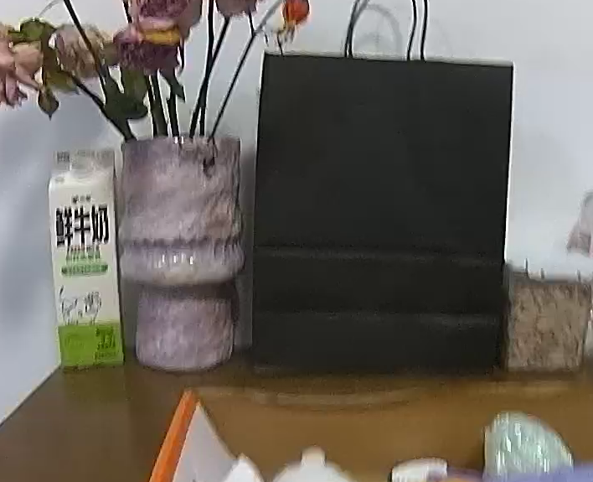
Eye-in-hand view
**Question:** which of the spot at pixel [83, 468] and the spot at pixel [492, 16] does the camera see from farther away
**Answer:** spot at pixel [492, 16]

**Question:** what's the real distance the spot at pixel [492, 16] to the spot at pixel [83, 468]
Report lengths in inches. Just the number.
**Answer:** 25.3

**Question:** What's the distance from my viewpoint to the spot at pixel [37, 344]? Report lengths in inches. Just the number.
**Answer:** 30.3

**Question:** What distance separates the spot at pixel [181, 337] from the spot at pixel [37, 344]? Report lengths in inches. Just the number.
**Answer:** 10.2

**Question:** If you measured straight from the spot at pixel [414, 215] to the spot at pixel [285, 391] with a ruler, what would you get? Report lengths in inches. Just the number.
**Answer:** 8.5

**Question:** From this vantage point, how far off is the spot at pixel [285, 391]? Report lengths in inches. Just the number.
**Answer:** 23.4

**Question:** How far from the camera would you say the spot at pixel [414, 215] is? Report lengths in inches. Just the number.
**Answer:** 24.3

